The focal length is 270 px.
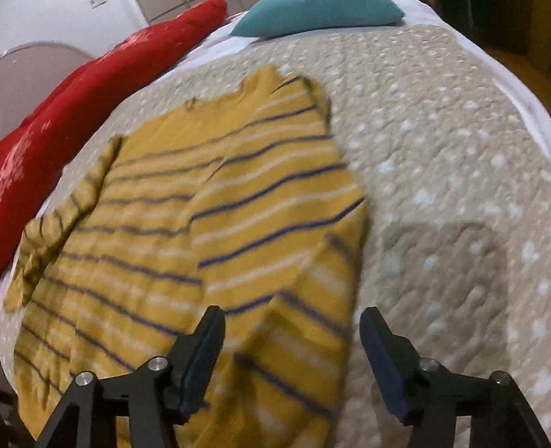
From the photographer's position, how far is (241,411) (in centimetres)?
11.7

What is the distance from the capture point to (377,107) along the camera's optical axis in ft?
0.857

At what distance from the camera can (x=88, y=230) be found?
0.973 ft

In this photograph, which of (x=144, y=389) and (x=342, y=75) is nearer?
(x=144, y=389)

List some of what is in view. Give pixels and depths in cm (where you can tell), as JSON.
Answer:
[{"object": "red blanket", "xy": [56, 127]}, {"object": "teal pillow", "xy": [323, 5]}, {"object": "beige quilted bedspread", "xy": [449, 149], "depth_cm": 19.8}, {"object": "small yellow sweater", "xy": [192, 219], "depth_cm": 22.2}]

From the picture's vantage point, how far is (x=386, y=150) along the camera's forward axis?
219 millimetres

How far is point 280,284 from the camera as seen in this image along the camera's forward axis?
0.526 ft

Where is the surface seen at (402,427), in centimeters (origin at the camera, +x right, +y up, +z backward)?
(6.8, -11.0, -10.3)

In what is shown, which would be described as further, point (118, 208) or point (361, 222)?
point (118, 208)

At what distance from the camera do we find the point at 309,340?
13.9cm

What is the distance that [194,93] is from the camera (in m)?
0.454

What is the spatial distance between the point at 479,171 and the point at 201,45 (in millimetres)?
965

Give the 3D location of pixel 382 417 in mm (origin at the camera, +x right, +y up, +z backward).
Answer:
(57, -105, -110)

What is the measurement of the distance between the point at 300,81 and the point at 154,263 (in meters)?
0.243

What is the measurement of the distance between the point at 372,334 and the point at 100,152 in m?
0.590

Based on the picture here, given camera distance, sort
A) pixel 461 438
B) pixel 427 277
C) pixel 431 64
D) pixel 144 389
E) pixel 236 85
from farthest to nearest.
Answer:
pixel 236 85, pixel 431 64, pixel 427 277, pixel 461 438, pixel 144 389

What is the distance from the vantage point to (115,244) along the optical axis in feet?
0.837

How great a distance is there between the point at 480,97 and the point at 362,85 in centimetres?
15.3
